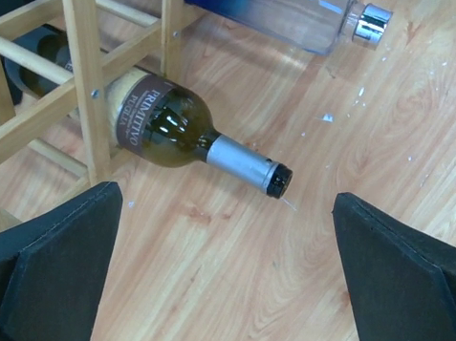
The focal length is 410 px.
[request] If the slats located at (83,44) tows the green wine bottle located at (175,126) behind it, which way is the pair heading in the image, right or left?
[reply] Left.
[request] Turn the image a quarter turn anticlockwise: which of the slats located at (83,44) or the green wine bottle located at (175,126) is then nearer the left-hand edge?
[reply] The slats.
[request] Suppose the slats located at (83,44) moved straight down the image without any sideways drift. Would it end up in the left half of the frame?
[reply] Yes.
